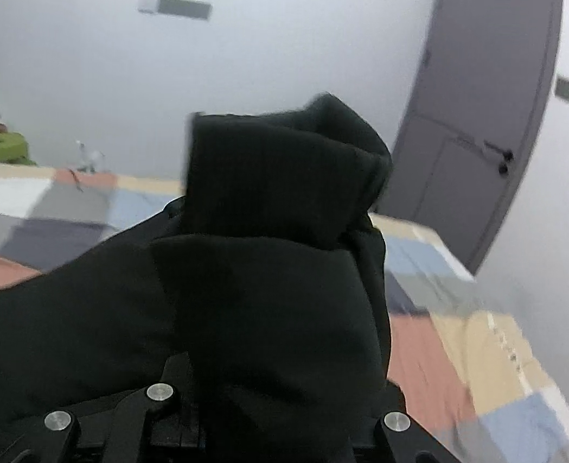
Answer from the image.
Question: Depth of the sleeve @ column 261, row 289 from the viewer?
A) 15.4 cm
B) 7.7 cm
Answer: B)

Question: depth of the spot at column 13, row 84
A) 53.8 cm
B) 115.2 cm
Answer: B)

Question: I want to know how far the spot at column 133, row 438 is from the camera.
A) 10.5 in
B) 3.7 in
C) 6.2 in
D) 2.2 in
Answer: D)

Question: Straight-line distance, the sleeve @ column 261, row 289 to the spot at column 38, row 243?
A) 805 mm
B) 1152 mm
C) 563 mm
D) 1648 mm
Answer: C)

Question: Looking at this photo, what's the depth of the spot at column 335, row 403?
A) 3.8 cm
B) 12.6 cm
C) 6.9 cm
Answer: C)

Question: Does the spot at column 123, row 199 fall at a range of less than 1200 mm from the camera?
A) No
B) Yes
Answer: B)

